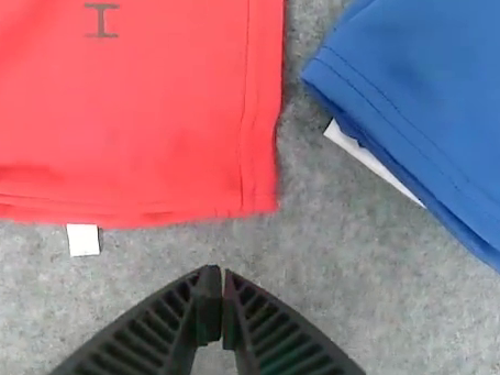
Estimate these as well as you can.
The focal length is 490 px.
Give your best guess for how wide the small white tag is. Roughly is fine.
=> 16 millimeters.
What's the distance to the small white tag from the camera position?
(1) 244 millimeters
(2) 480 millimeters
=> 1
